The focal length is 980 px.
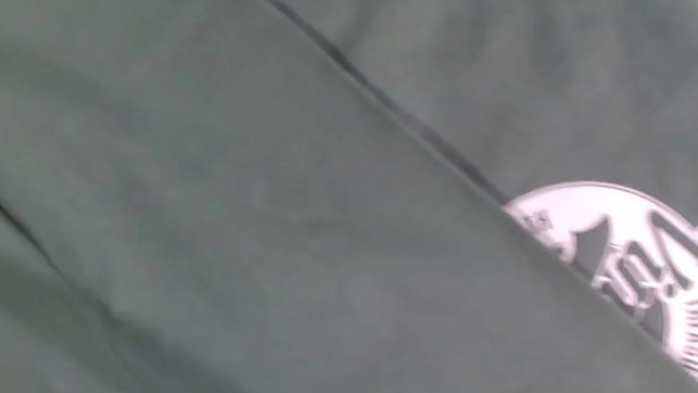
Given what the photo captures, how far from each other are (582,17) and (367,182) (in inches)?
3.03

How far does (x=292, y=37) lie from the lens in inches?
11.00

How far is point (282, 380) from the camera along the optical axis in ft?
0.892

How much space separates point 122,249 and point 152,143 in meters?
0.030

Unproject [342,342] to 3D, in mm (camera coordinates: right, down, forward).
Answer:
(-2, 40, 272)

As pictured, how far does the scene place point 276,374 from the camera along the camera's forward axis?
27.2cm

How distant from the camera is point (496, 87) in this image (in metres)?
0.274

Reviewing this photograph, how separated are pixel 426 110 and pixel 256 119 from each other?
0.047 metres

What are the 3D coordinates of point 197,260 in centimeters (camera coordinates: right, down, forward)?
(-4.1, 1.8, 27.5)

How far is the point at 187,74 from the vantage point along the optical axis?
0.280 metres

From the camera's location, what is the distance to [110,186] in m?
0.278

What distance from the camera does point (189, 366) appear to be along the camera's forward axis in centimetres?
27.3

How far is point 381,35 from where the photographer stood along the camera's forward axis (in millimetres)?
278

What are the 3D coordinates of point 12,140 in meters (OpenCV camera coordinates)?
(-0.091, -0.015, 0.281)

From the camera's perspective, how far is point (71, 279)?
0.906 ft

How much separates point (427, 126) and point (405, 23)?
3.0cm

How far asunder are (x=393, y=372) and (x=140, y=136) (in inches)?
3.74

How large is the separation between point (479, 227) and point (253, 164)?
0.213 ft
